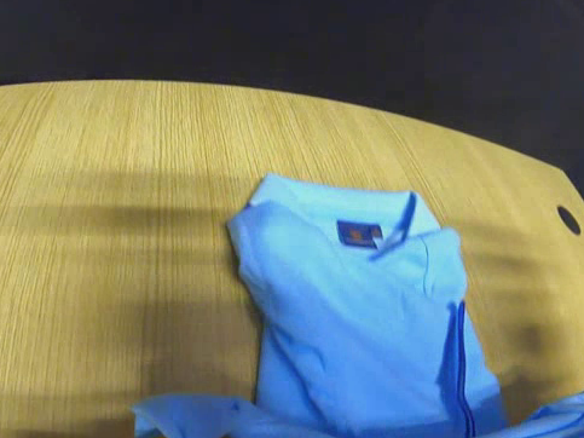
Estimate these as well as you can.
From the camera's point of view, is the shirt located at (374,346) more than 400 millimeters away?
No.
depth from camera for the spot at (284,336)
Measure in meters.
0.22 meters.
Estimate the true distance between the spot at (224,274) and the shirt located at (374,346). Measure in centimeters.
11 centimeters.
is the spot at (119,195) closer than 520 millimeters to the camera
Yes.
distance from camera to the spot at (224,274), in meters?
0.24 meters.
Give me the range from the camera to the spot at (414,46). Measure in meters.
0.39 meters.
